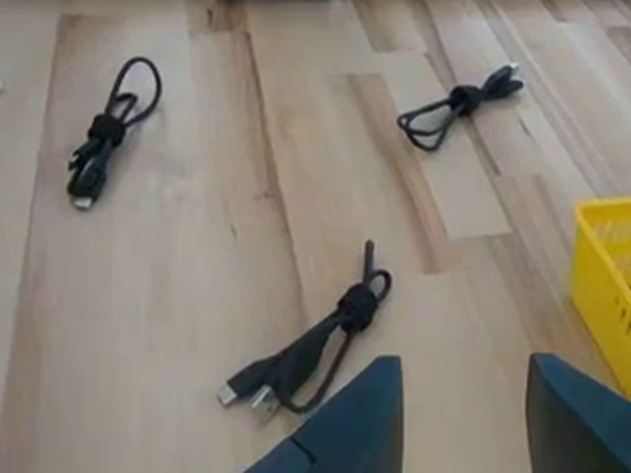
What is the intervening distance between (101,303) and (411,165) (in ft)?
0.682

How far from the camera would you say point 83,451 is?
0.946 ft

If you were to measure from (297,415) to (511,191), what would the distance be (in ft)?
0.695

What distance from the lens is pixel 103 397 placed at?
306 millimetres

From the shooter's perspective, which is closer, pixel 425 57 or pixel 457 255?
pixel 457 255

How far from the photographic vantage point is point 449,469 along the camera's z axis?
28.3cm

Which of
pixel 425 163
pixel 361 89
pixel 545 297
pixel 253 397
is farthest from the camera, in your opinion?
pixel 361 89

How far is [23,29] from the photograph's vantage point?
515 mm

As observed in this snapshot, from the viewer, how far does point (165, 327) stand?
33.4cm

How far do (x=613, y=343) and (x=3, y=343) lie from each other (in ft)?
0.978

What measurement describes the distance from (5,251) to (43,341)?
66 millimetres

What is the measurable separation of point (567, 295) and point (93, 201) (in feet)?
0.906

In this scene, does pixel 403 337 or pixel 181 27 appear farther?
pixel 181 27

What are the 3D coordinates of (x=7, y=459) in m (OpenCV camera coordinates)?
(-0.127, 0.093, 0.285)

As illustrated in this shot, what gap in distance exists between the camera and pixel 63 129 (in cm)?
43.7

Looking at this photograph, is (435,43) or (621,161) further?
(435,43)

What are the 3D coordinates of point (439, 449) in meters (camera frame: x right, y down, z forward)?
(0.058, 0.098, 0.290)

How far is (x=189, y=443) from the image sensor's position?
29.1 centimetres

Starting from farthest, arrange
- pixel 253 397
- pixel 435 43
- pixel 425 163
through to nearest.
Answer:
pixel 435 43
pixel 425 163
pixel 253 397

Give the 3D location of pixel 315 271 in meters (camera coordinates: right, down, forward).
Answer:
(0.002, 0.020, 0.362)

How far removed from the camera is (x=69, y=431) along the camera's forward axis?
294 mm

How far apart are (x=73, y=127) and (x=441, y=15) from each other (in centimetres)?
32.1

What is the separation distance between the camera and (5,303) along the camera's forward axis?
0.341 meters
